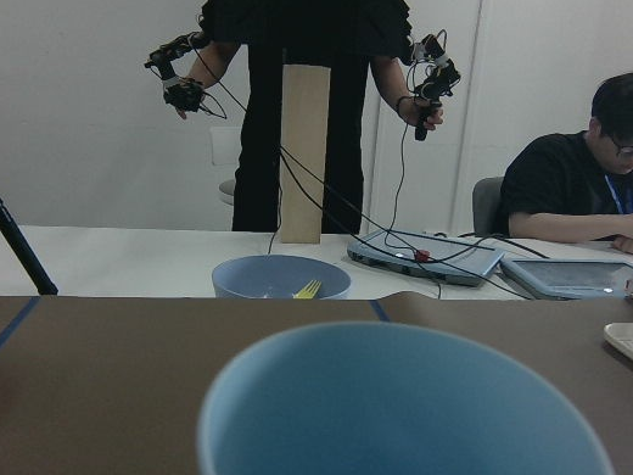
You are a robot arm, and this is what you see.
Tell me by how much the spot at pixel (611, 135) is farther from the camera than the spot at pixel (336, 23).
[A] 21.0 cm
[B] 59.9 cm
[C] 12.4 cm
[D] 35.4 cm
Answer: [D]
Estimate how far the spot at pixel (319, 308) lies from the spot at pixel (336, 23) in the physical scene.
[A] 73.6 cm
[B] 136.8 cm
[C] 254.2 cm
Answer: [A]
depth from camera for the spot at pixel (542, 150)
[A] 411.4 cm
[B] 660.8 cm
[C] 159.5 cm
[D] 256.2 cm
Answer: [C]
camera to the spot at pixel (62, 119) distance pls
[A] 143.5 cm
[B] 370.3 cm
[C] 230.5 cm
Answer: [C]
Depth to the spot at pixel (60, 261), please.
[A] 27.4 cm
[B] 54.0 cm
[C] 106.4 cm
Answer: [C]
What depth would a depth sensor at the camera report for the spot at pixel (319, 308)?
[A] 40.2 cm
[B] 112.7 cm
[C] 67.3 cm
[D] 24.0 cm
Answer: [C]
